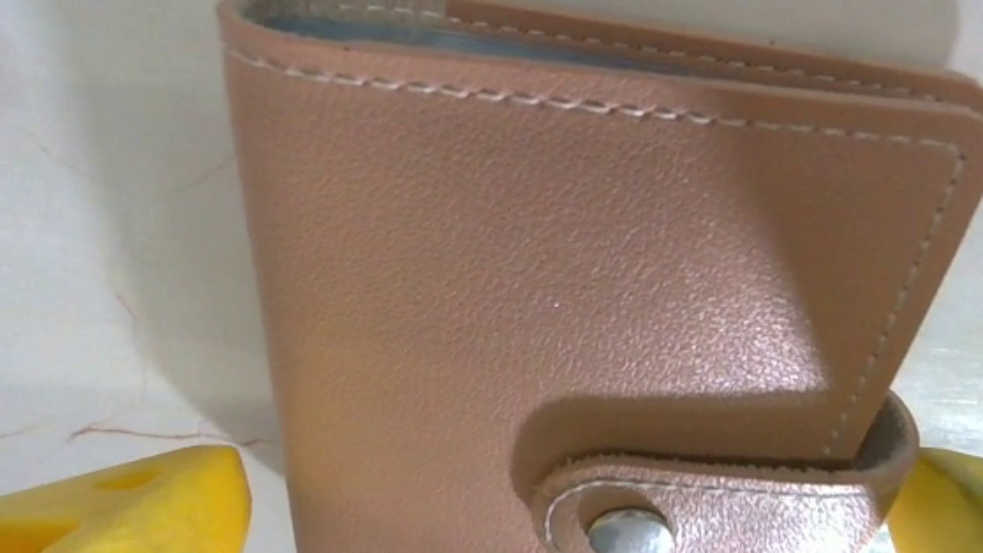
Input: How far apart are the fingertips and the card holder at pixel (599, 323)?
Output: Roughly 35mm.
